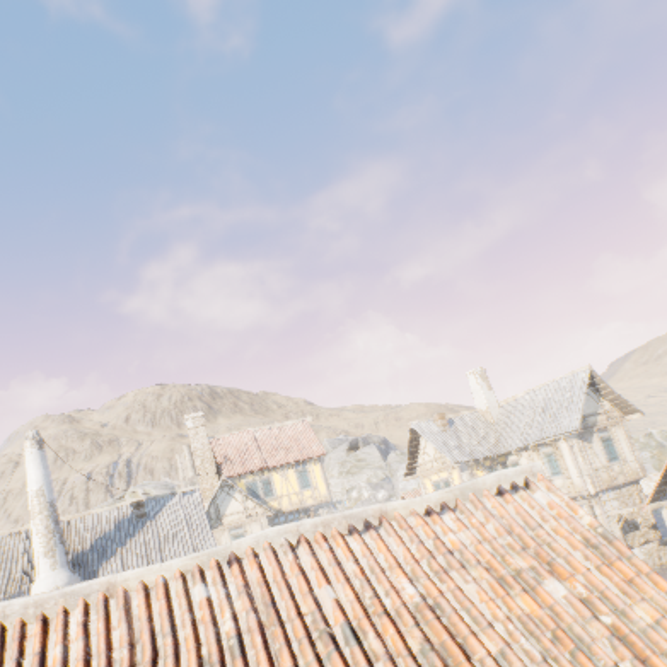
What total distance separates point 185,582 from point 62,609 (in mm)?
1158

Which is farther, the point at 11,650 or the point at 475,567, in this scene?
the point at 475,567

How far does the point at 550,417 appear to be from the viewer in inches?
1157

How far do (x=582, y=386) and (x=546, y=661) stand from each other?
86.9 ft

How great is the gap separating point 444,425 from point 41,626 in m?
29.2

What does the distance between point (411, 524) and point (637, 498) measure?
27289 millimetres

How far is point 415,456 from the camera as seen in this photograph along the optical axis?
3280 cm

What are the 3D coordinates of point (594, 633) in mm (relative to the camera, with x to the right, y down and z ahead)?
(2222, 2620, 4641)

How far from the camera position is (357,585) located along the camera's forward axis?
16.5ft

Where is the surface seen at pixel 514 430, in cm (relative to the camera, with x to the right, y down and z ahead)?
(995, 581, 3133)

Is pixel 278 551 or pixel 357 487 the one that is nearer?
pixel 278 551

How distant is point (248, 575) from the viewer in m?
5.06

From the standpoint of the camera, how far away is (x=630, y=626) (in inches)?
187

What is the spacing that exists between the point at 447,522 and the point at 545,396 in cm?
2689

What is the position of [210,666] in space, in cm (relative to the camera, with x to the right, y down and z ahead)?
(-103, 281, 415)

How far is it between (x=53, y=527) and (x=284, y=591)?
1808 centimetres

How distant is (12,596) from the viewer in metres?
10.2

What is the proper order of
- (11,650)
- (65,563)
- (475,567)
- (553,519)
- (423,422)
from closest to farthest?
1. (11,650)
2. (475,567)
3. (553,519)
4. (65,563)
5. (423,422)

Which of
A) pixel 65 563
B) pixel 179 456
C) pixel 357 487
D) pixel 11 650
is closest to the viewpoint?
pixel 11 650

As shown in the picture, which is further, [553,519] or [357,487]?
[357,487]

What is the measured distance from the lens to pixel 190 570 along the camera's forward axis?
507cm

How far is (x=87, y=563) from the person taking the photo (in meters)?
19.8

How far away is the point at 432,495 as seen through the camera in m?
6.13
